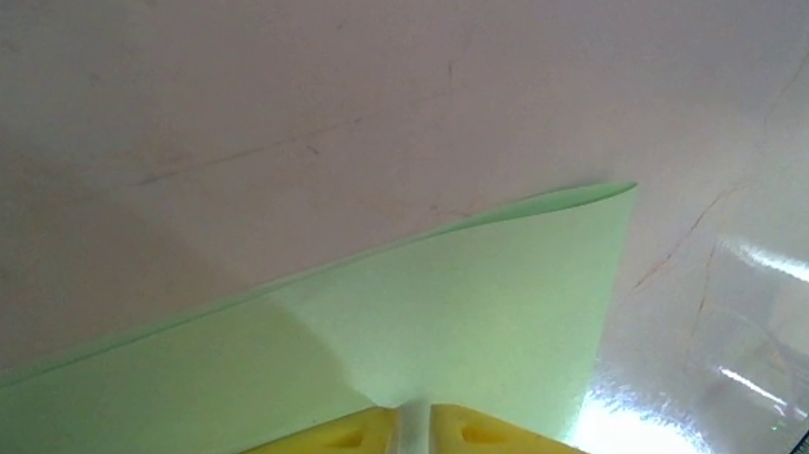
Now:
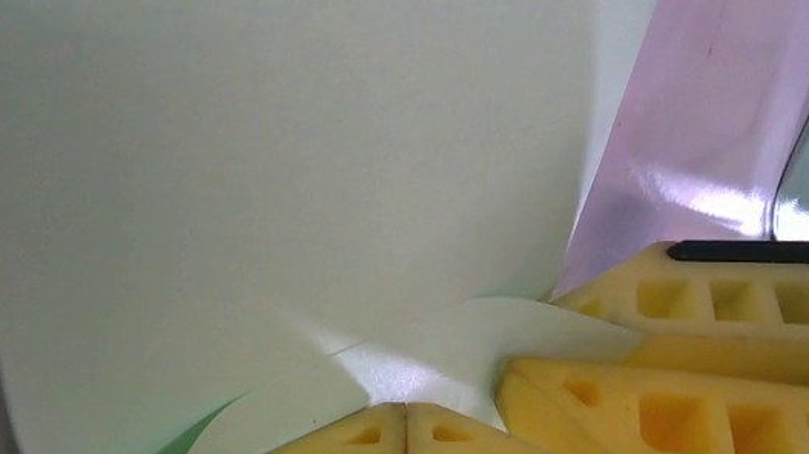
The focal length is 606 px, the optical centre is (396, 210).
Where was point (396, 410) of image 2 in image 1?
on the gripper
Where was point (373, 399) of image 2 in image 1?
moved
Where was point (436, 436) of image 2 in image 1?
on the gripper
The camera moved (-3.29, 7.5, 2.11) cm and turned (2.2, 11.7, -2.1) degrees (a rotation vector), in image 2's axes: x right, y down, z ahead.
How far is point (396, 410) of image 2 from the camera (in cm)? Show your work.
Same point in image 1: it moves with the camera, so can't triangulate
Depth by eye ≈ 8.7 cm
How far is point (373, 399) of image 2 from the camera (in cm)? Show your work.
Same point in image 1: it moved, so can't triangulate
Depth by eye ≈ 8.8 cm
